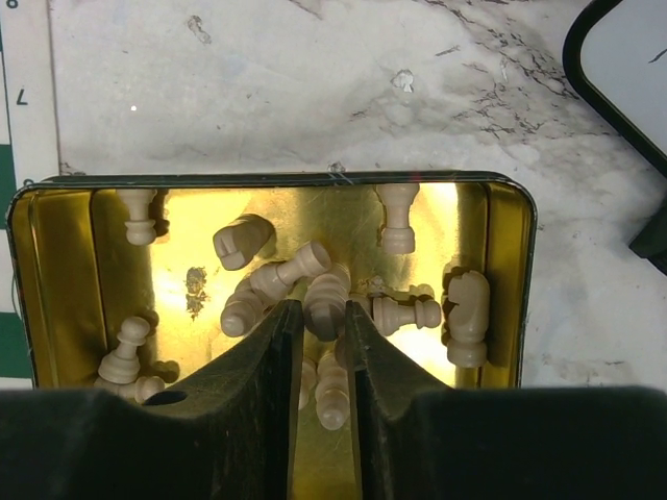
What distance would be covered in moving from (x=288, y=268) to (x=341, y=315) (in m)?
0.040

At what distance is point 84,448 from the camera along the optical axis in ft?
0.105

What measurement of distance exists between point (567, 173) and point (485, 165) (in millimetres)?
35

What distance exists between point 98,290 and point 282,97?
0.115 m

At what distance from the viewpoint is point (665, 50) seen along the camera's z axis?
13.8 cm

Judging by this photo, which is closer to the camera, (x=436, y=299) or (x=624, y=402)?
(x=624, y=402)

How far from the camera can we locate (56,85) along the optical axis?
0.188 metres

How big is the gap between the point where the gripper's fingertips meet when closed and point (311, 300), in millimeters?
7

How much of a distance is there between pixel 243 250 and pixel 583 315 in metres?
0.151

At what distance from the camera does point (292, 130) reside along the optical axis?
0.189m

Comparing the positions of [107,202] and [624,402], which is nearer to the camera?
[624,402]

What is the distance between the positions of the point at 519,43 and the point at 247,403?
17.5 cm

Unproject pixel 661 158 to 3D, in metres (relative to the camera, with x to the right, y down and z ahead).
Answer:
(0.119, -0.033, 0.162)

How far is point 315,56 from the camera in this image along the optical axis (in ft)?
0.599

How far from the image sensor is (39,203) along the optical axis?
153 millimetres

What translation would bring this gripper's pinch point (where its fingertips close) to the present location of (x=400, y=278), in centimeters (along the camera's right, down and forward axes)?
(3.3, -0.7, 4.7)

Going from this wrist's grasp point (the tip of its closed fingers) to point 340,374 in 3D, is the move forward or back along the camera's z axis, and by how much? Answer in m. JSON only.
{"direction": "forward", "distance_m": 0.035}

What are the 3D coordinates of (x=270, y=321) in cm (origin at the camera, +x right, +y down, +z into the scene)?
(-1.7, 1.9, 12.0)

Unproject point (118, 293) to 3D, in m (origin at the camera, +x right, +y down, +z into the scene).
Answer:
(-0.095, 0.019, 0.200)

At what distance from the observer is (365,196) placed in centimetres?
19.1

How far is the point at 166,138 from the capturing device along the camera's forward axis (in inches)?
7.51

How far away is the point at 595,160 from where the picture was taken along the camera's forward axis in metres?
0.187

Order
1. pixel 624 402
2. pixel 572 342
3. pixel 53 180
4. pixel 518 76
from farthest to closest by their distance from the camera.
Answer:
pixel 572 342 → pixel 518 76 → pixel 53 180 → pixel 624 402

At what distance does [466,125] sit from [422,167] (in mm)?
24

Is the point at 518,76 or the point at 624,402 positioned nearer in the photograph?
the point at 624,402

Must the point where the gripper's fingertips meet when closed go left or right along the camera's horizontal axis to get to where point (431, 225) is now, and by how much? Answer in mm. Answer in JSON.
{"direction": "right", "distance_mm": 45}

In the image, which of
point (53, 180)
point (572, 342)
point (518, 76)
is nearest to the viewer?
point (53, 180)
